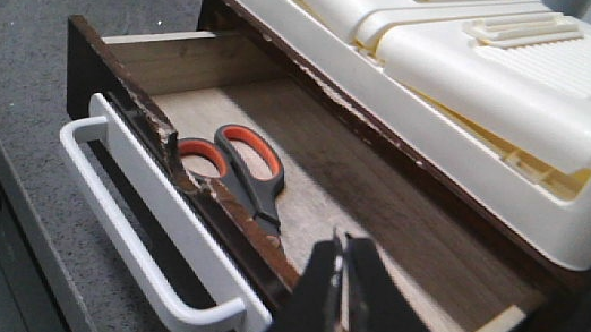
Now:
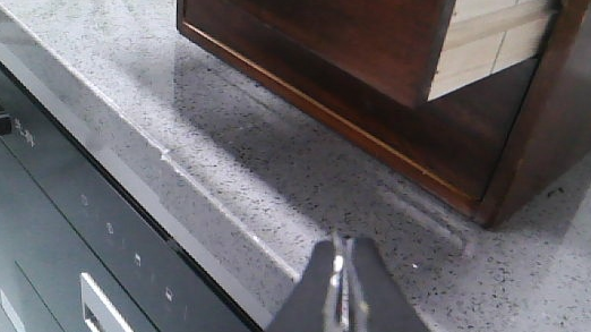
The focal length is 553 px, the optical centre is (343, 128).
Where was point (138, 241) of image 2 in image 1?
out of view
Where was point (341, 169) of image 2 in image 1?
out of view
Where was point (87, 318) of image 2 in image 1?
out of view
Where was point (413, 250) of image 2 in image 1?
out of view
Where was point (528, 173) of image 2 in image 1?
out of view
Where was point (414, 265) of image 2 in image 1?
out of view
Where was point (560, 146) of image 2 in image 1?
out of view
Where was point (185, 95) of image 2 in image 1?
hidden
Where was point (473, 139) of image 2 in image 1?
out of view
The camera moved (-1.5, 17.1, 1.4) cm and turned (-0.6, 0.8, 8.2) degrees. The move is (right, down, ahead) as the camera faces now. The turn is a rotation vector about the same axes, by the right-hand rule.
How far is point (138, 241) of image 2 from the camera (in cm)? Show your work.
Same point in image 1: out of view, so can't triangulate
Estimated depth ~ 45.8 cm
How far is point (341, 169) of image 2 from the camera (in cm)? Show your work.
Same point in image 1: out of view, so can't triangulate
Estimated depth ~ 37.9 cm
